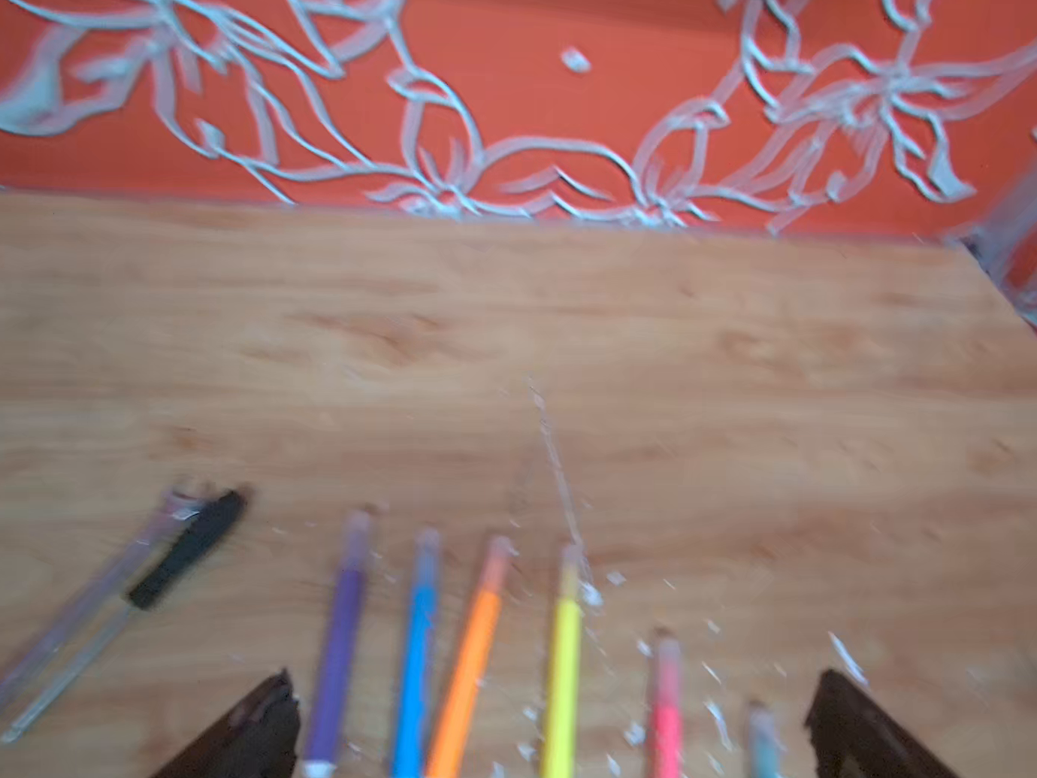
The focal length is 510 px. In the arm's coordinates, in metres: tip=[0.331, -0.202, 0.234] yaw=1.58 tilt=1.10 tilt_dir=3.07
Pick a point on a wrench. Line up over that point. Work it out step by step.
Wrench: pixel (46, 643)
Going straight down, the gripper lands at: (479, 774)
Error right in the picture ≈ -0.235 m
Error up in the picture ≈ 0.055 m
Picture right, in the arm's axes = (cos(yaw), sin(yaw)) = (cos(1.58), sin(1.58)) = (-0.009, 1.000)
Picture up, in the arm's axes = (-sin(yaw), cos(yaw)) = (-1.000, -0.009)
Move = error right × picture right + error up × picture up = -0.235 × (-0.009, 1.000) + 0.055 × (-1.000, -0.009) = (-0.053, -0.235) m
Target = tip + move = (0.331, -0.202) + (-0.053, -0.235) = (0.278, -0.437) m
Distance to move = √((-0.053)² + (-0.235)²) = 0.241 m
Already lined up (within 0.02 m)? 0.241 ≥ 0.02, so no
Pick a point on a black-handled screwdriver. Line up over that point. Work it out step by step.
Black-handled screwdriver: pixel (186, 542)
Going straight down, the gripper lands at: (479, 774)
Error right in the picture ≈ -0.180 m
Error up in the picture ≈ 0.107 m
Picture right, in the arm's axes = (cos(yaw), sin(yaw)) = (cos(1.58), sin(1.58)) = (-0.009, 1.000)
Picture up, in the arm's axes = (-sin(yaw), cos(yaw)) = (-1.000, -0.009)
Move = error right × picture right + error up × picture up = -0.180 × (-0.009, 1.000) + 0.107 × (-1.000, -0.009) = (-0.105, -0.181) m
Target = tip + move = (0.331, -0.202) + (-0.105, -0.181) = (0.226, -0.383) m
Distance to move = √((-0.105)² + (-0.181)²) = 0.209 m
Already lined up (within 0.02 m)? 0.209 ≥ 0.02, so no
